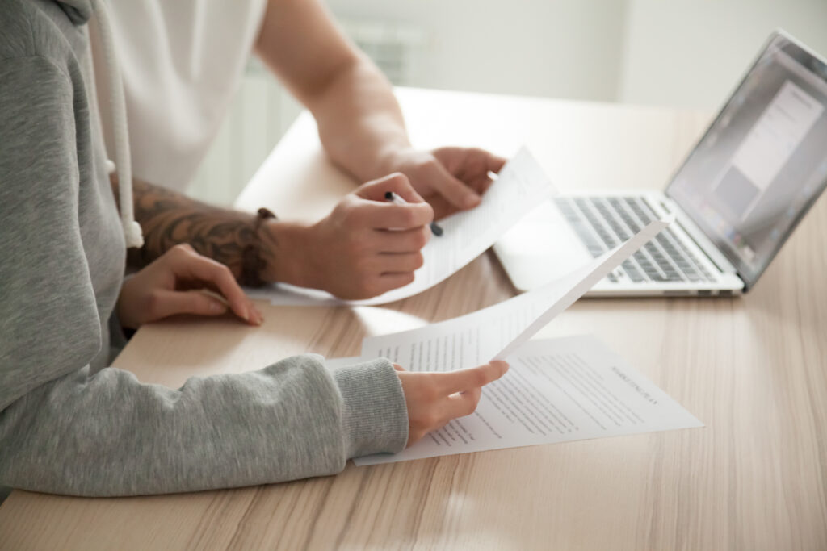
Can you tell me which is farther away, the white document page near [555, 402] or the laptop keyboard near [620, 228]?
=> the laptop keyboard
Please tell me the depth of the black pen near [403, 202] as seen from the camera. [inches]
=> 44.7 inches
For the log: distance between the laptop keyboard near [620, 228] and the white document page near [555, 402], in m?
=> 0.309 meters
